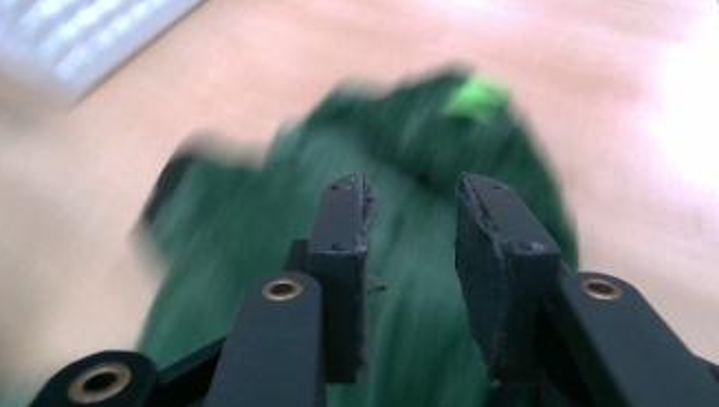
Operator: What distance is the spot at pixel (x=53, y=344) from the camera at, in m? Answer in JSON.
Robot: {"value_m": 0.202}
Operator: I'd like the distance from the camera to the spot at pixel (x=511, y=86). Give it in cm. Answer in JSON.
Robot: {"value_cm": 24.2}
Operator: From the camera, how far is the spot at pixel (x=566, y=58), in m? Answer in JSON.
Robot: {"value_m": 0.249}
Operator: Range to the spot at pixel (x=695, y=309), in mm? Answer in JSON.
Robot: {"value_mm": 166}
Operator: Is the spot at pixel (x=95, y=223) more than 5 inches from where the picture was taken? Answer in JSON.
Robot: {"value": true}
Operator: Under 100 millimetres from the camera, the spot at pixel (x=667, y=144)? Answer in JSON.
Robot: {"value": false}
